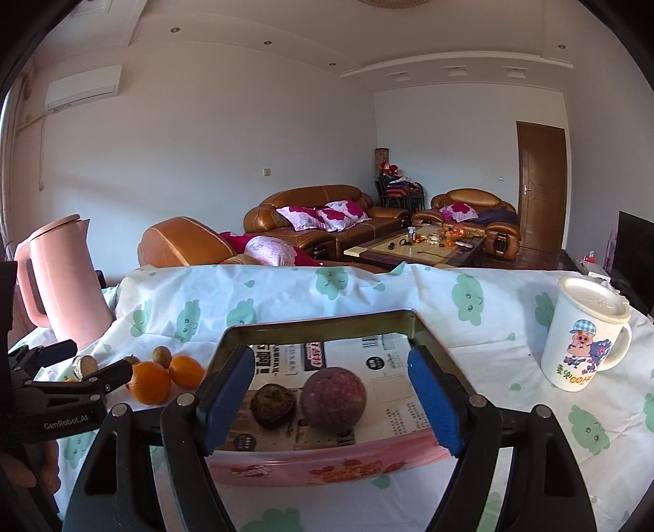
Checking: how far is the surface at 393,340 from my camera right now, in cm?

27.0 cm

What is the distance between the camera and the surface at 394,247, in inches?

68.7 in

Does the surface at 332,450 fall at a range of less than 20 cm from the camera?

yes

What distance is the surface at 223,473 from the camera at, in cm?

11.7 cm

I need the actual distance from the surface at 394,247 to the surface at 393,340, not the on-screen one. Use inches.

61.2 in

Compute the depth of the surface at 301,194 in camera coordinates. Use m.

2.873 m

